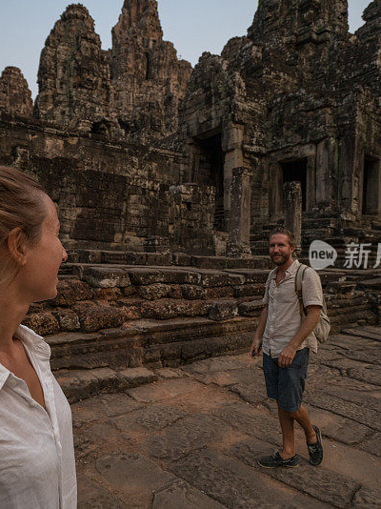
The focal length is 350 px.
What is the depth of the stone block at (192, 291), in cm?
532.4
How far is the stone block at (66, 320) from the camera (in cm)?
384.8
